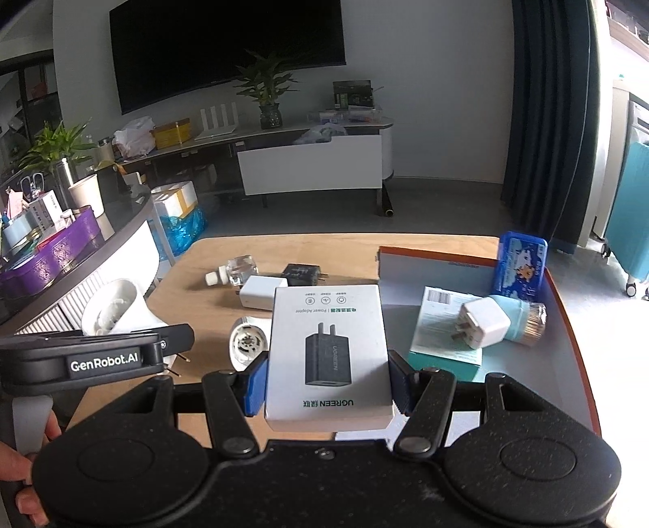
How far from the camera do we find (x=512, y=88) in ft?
3.588

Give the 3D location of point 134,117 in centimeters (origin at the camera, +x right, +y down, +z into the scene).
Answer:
(-118.9, -102.2, 135.5)

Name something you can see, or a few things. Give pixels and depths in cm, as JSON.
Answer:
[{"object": "teal box", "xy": [444, 331], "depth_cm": 26.8}, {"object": "white UGREEN charger box", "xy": [329, 349], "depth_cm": 12.3}, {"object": "table", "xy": [203, 309], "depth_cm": 37.6}, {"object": "blue case", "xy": [521, 268], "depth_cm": 29.2}, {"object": "white plug cube", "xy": [483, 323], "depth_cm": 23.7}, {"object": "toothpick jar", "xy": [527, 321], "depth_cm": 25.4}]

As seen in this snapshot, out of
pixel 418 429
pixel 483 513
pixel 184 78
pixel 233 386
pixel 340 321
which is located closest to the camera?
pixel 483 513

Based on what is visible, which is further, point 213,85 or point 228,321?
point 213,85

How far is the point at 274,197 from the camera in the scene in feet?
5.294

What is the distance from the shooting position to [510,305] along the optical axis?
266 mm

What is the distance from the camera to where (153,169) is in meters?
1.295

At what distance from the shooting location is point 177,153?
1234mm

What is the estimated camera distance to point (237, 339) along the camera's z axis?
0.273 m

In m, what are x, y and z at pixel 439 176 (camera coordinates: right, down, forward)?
(0.610, -0.599, 1.514)

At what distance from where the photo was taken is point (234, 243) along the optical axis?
1.666 ft

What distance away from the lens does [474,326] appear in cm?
23.8

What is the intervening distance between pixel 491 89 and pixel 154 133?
5.813 ft

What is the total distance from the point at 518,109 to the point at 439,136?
46.0 centimetres

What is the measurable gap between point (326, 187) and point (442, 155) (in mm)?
725

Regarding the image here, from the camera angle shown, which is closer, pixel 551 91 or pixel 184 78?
pixel 551 91

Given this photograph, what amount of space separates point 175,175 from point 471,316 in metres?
1.561
